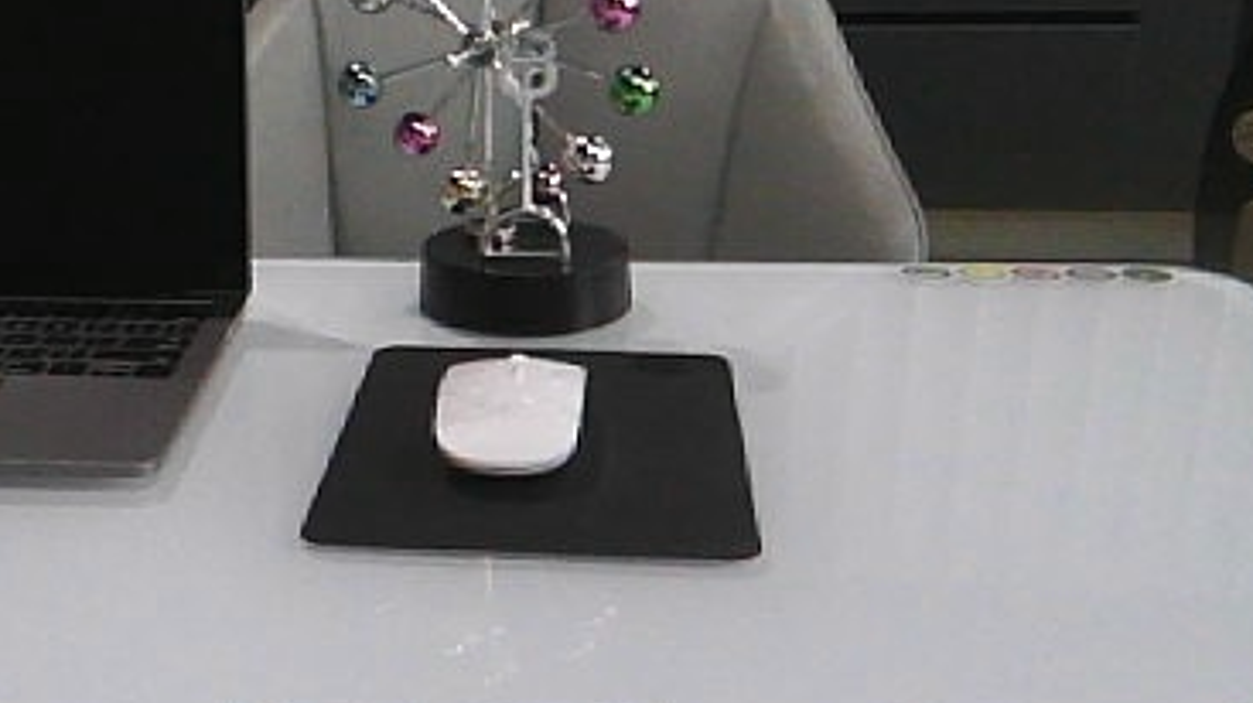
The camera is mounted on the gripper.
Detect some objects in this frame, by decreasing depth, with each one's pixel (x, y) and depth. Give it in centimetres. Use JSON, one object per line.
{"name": "white computer mouse", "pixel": [507, 414], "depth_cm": 65.1}
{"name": "black mouse pad", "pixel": [657, 469], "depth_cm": 65.0}

